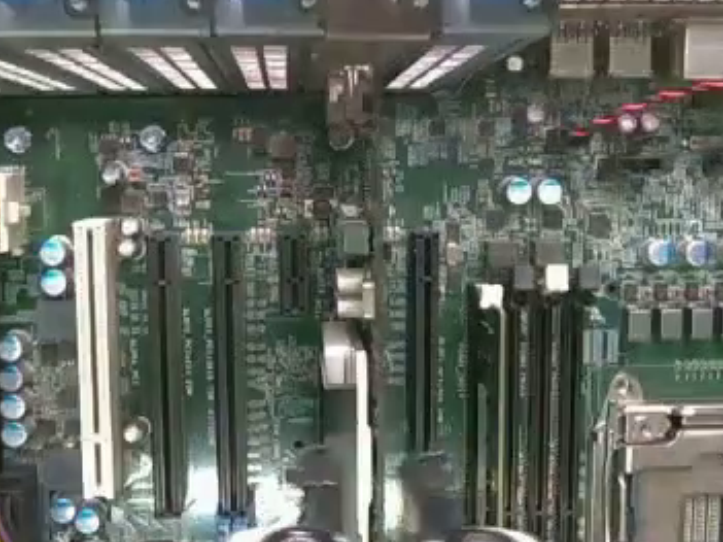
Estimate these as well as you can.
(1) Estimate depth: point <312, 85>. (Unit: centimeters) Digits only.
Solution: 23.5
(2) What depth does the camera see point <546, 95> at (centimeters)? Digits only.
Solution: 25.6
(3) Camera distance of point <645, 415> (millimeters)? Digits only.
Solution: 270
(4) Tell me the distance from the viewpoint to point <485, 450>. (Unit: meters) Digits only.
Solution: 0.269
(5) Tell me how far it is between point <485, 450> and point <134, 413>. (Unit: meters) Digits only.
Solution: 0.114
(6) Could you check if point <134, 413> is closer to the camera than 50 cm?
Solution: Yes.
